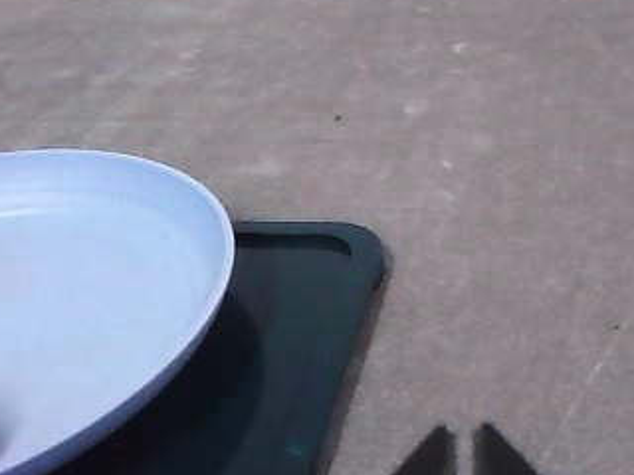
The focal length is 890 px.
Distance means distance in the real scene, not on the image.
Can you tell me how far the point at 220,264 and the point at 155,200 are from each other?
69mm

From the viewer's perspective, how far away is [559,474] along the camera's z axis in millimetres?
260

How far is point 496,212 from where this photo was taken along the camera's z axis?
38.3 cm

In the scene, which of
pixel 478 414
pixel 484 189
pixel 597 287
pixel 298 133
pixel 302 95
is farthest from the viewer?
pixel 302 95

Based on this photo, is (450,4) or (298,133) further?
(450,4)

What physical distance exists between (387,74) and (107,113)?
0.155 meters

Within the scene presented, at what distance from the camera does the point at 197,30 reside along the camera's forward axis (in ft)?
2.009

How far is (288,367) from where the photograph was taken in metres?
0.312

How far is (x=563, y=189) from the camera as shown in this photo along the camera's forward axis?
15.39 inches

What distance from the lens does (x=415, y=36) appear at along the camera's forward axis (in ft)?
1.843

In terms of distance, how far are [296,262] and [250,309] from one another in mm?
33

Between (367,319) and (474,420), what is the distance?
2.62 inches

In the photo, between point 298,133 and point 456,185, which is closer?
point 456,185

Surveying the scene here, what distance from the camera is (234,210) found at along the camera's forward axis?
0.413 meters

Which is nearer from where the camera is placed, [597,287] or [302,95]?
[597,287]

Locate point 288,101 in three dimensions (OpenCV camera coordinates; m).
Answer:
(-0.015, -0.075, 0.503)

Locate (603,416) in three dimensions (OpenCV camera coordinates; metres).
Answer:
(0.091, 0.057, 0.276)

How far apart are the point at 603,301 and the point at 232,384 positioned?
5.39 inches

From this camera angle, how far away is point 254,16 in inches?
24.55

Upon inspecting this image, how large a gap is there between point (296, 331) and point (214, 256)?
0.040m

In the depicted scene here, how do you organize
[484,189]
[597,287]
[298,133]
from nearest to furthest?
[597,287], [484,189], [298,133]

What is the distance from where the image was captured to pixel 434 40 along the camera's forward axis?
21.86 inches

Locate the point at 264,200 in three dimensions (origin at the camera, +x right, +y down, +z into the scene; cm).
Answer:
(-2.3, -1.7, 41.6)
